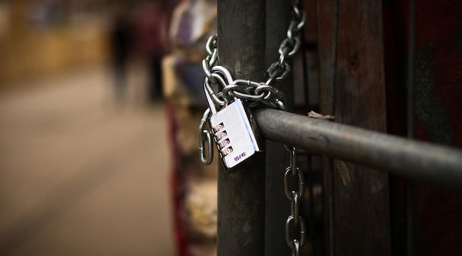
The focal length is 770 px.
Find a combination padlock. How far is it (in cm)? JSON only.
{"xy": [233, 129], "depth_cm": 54.9}
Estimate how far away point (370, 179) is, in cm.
65.9
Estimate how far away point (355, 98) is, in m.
0.65
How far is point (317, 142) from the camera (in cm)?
51.8
